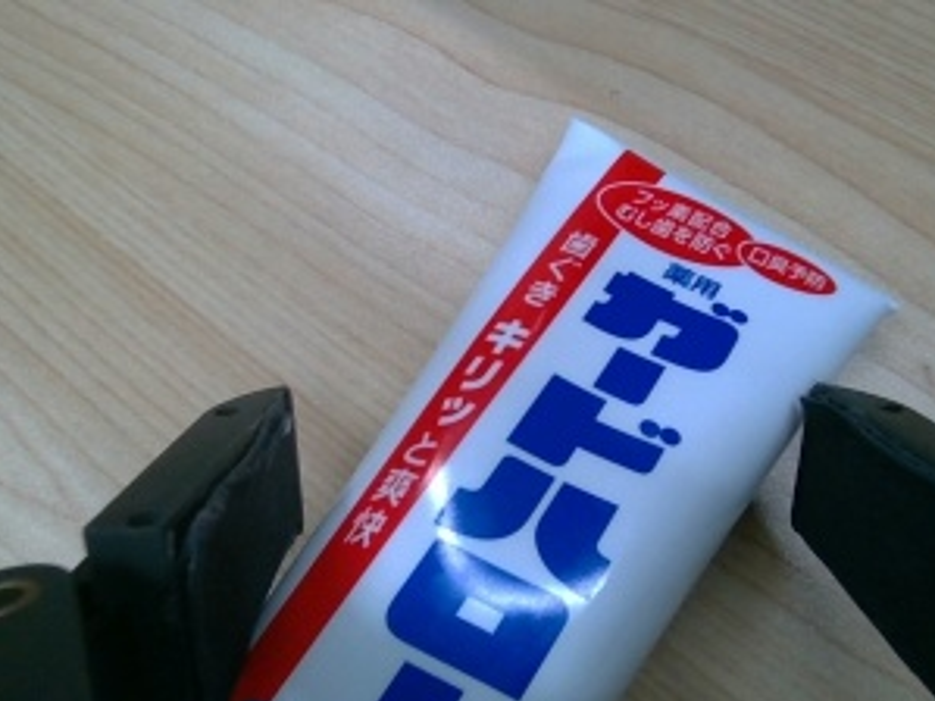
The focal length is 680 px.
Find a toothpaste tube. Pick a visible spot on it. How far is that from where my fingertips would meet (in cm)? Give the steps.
Where the fingertips would meet: at (543, 415), depth ≈ 11.2 cm
Toothpaste tube: at (489, 580), depth ≈ 8.3 cm
Forward = object depth - fingertip depth = 8.3 - 11.2 = -2.9 cm
Right of the fingertips ≈ -0.9 cm
Down from the fingertips ≈ 1.8 cm
Total distance = sqrt(forward^2 + right^2 + down^2) = sqrt((-2.9)^2 + (-0.9)^2 + 1.8^2) = 3.5 cm
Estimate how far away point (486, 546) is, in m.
0.08
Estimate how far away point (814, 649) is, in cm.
10.4
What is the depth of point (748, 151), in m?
0.13
